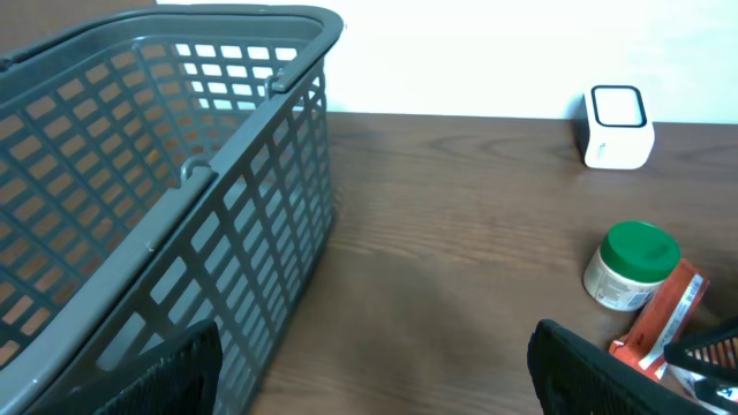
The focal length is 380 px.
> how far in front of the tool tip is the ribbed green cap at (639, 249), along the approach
247 mm.
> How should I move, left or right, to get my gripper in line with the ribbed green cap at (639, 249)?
Right.
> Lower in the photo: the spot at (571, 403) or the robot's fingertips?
The spot at (571, 403).
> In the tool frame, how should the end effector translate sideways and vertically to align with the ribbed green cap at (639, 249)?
269 mm right, 130 mm down.
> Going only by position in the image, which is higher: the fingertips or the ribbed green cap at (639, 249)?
The ribbed green cap at (639, 249).
